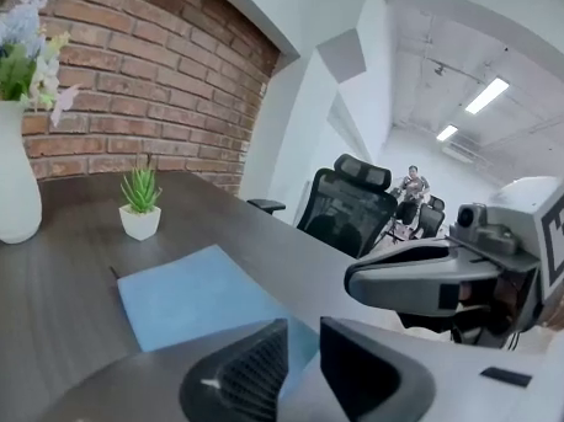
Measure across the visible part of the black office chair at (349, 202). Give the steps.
True size ~ 50.2 cm
Edge pixels: (313, 184), (387, 221)
Size in pixels = sqrt((387 - 313)**2 + (221 - 184)**2) = 83 px
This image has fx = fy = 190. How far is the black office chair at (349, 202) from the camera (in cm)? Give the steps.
Distance = focal length * true size / size in pixels = 190 * 50.2 / 83 = 114.9 cm
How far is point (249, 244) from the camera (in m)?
0.379
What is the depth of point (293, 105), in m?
0.809
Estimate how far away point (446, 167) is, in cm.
421.2
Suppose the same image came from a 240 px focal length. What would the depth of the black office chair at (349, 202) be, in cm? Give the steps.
Distance = focal length * true size / size in pixels = 240 * 50.2 / 83 = 145.2 cm
